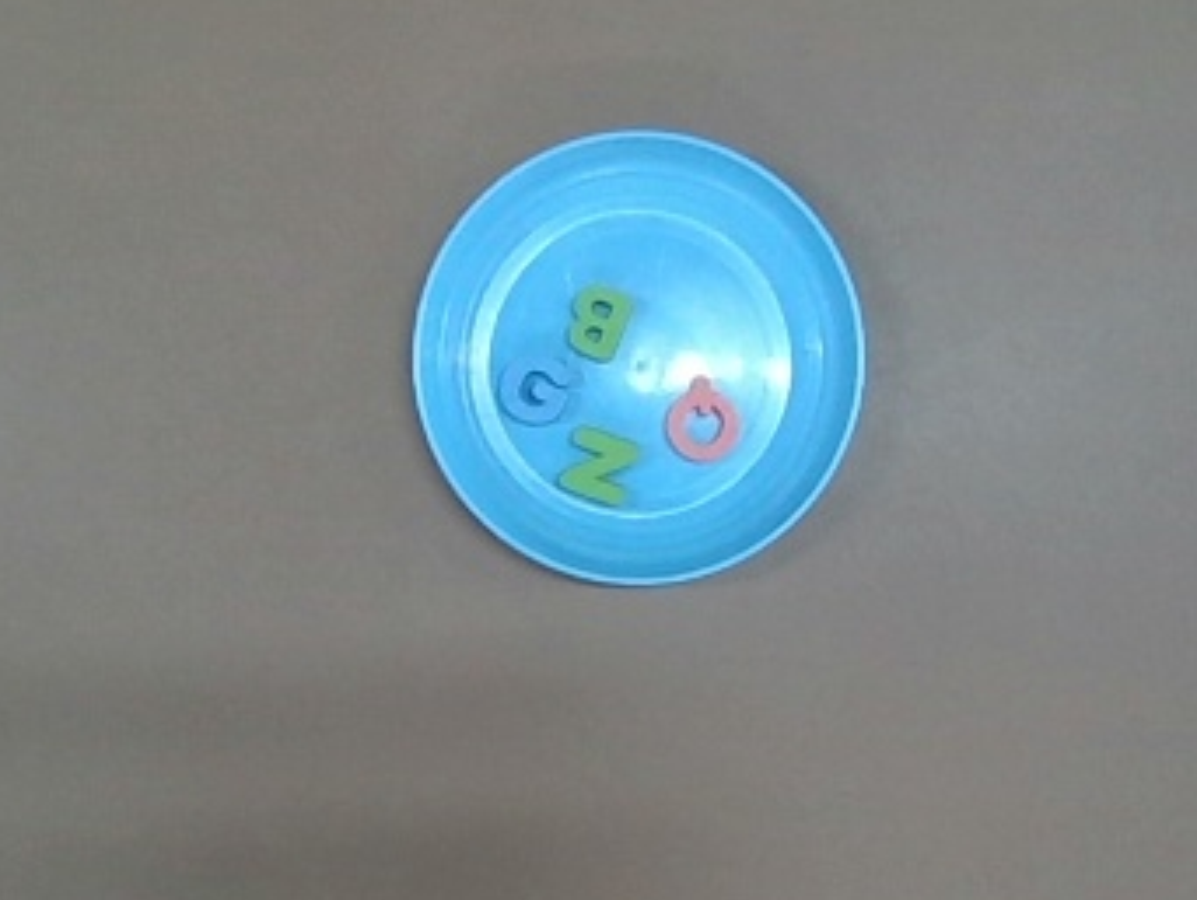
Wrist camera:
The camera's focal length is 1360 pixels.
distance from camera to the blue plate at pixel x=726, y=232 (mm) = 605
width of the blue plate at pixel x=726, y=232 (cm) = 20.0
